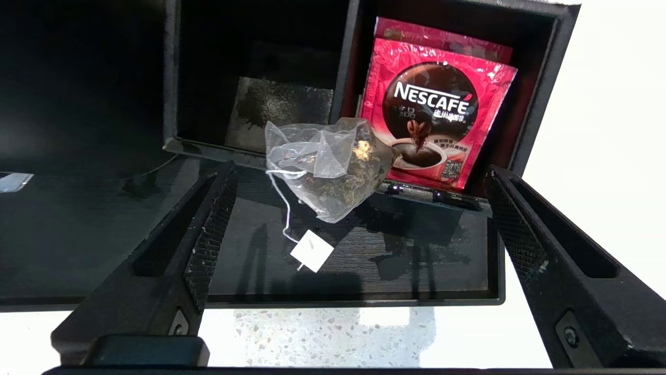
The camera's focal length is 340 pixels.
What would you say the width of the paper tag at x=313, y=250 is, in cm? It's about 2.1 cm across.
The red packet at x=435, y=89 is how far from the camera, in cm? It's about 15.9 cm away.
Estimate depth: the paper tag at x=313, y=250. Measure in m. I'd estimate 0.222 m.
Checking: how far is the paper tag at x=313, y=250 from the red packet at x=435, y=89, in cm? That's roughly 12.4 cm.
